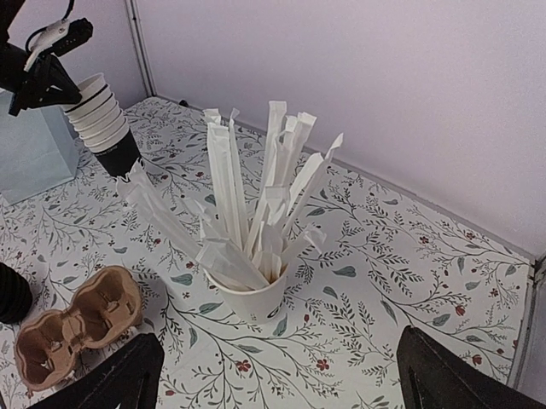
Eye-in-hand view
Query: Advance the TCP 0.3 m along its approach direction: would it remain short of the cup @ (257, 307)?
Result: No.
Query: What's the lateral misalignment of the cup @ (257, 307) relative to the jaws?
Result: Left 0.018 m.
